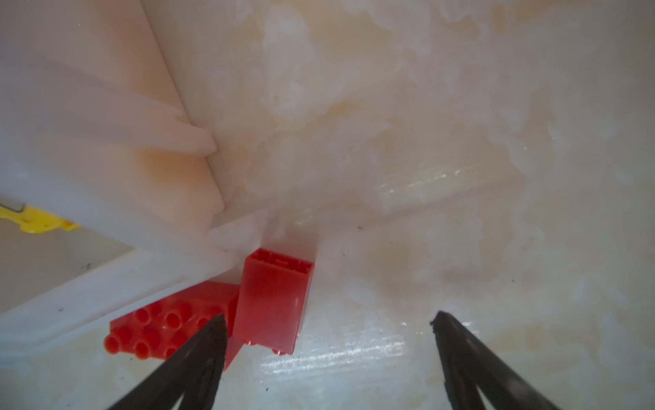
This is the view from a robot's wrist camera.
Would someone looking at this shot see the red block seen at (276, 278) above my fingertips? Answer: Yes.
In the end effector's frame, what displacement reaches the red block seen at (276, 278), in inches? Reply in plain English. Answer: Measured from the fingertips in the gripper frame, the red block seen at (276, 278) lies 1.0in left, 0.4in up and 0.6in forward.
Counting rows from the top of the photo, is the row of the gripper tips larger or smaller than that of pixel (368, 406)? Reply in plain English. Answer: The row number is smaller for the gripper tips.
